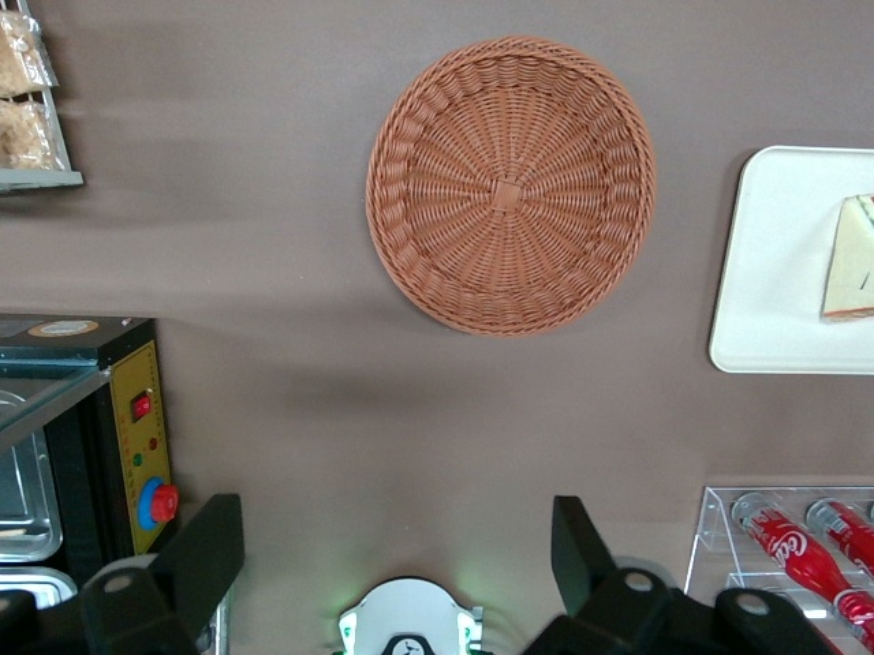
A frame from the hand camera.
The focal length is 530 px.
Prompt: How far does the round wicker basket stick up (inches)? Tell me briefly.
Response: The round wicker basket stands 2.4 inches high.

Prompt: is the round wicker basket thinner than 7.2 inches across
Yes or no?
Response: No

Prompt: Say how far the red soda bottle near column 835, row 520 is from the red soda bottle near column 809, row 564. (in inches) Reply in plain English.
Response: Straight-line distance, the red soda bottle near column 835, row 520 to the red soda bottle near column 809, row 564: 6.0 inches.

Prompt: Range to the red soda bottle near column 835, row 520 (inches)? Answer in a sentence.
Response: Measured from the camera, the red soda bottle near column 835, row 520 is 27.5 inches away.

